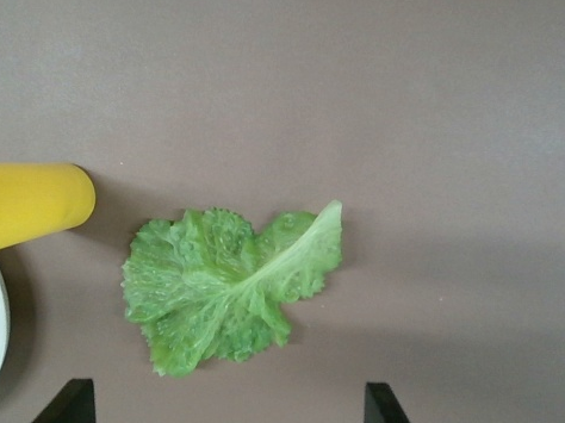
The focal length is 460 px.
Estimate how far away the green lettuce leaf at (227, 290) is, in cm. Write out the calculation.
Physical size ≈ 14.3 cm
Opposite edges: (125, 296), (323, 285)
Size in pixels = sqrt((323 - 125)^2 + (296 - 285)^2) = 198 px
Depth = focal length * physical size / size in pixels = 460 * 14.3 / 198 = 33.2 cm
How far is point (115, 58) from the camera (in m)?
0.32
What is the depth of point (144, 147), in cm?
32.6
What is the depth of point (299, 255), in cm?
29.2
